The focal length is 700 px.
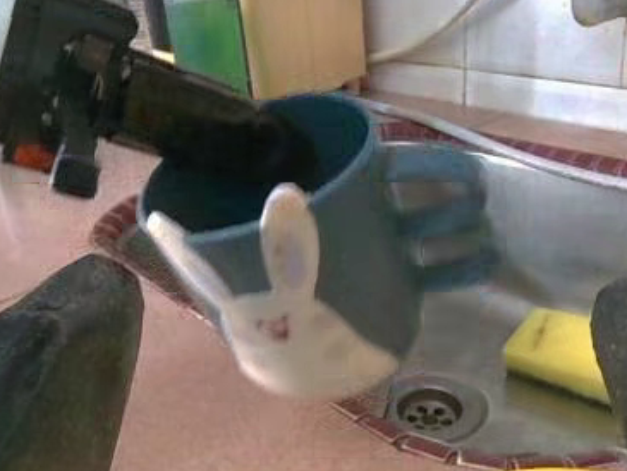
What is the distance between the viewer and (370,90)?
0.785m

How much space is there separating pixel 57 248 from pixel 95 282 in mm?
414

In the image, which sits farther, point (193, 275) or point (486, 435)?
point (486, 435)

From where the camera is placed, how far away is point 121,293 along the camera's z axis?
0.298 feet

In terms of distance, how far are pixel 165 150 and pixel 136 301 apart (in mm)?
151

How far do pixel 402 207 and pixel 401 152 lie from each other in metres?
0.019

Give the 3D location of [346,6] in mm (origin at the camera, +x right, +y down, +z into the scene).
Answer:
(34, -239, 722)

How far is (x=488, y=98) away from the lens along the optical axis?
2.240 ft

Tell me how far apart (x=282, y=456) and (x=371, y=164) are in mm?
122

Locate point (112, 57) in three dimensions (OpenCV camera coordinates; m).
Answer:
(-0.064, -0.056, 0.219)

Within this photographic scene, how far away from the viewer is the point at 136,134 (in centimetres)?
23.3

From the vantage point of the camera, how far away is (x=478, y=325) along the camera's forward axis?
624 mm

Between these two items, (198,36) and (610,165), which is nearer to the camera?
(610,165)

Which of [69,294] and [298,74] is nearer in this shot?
[69,294]

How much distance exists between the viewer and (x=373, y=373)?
0.232 m

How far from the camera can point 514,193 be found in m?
0.589

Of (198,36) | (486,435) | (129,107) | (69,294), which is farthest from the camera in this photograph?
(198,36)

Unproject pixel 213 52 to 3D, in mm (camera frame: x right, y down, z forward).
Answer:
(-85, -155, 587)

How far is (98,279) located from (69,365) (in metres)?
0.020

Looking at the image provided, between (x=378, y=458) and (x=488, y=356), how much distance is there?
1.150ft

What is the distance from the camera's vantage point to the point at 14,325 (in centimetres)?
7.1

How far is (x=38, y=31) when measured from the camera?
0.206 meters

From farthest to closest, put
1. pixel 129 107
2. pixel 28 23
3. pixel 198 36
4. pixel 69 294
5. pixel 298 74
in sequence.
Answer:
pixel 298 74
pixel 198 36
pixel 129 107
pixel 28 23
pixel 69 294
